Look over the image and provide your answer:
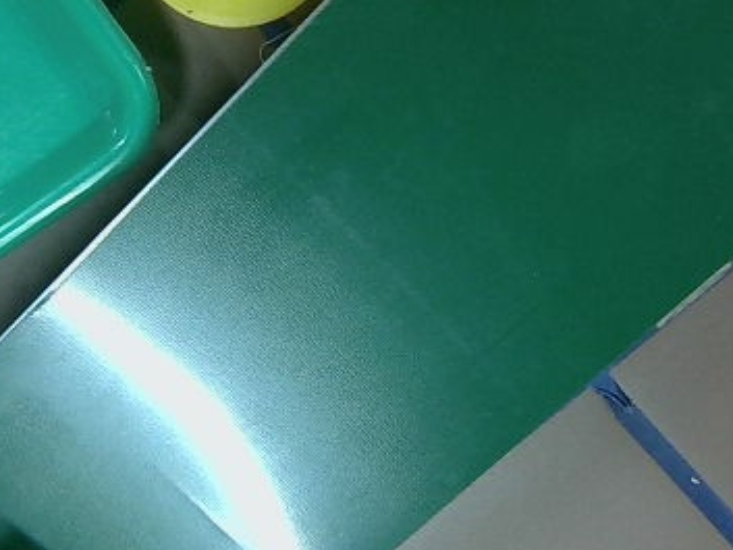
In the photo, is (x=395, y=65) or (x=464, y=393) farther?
(x=464, y=393)

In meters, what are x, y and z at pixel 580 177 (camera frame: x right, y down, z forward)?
(0.067, -0.031, 0.304)

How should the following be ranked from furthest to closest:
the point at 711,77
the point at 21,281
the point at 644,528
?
the point at 644,528 → the point at 21,281 → the point at 711,77

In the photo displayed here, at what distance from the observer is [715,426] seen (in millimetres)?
404

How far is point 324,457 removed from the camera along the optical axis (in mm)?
331

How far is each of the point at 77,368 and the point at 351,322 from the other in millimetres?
94

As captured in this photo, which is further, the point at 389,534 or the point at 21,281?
the point at 21,281

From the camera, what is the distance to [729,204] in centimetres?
30.5

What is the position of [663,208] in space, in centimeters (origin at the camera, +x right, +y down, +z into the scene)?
(9.3, -2.1, 30.6)

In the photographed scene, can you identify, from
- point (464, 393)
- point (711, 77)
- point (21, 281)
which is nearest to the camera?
point (711, 77)

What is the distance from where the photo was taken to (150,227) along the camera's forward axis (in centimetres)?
31.0

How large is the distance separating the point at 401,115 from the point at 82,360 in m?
0.13

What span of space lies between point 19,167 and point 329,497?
0.570 feet

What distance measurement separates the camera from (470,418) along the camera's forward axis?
1.070 feet

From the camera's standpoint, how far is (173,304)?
0.32 metres

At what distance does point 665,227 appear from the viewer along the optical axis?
1.010 ft

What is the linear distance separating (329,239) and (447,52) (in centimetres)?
6.9

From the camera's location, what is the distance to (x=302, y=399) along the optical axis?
326 millimetres

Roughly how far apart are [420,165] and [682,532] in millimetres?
219

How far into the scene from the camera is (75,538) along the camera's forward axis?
341 millimetres

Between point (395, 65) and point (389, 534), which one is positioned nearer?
point (395, 65)

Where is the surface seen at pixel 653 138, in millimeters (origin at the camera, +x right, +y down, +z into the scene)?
(89, -42, 301)

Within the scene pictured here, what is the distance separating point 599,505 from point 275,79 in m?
0.23
